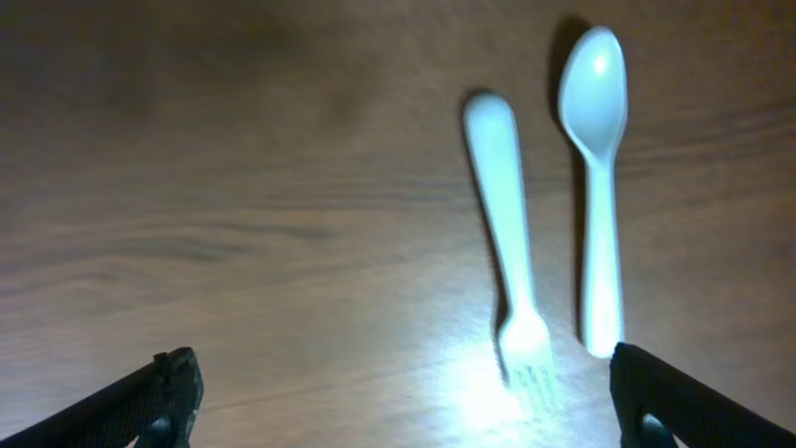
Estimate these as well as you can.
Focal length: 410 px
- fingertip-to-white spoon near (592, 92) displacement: 91 mm to the right, 49 mm up and 123 mm forward.
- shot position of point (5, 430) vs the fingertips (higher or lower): Lower.
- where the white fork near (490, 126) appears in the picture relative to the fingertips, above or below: Above.
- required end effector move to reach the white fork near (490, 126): 43 mm to the right, 35 mm up and 112 mm forward.
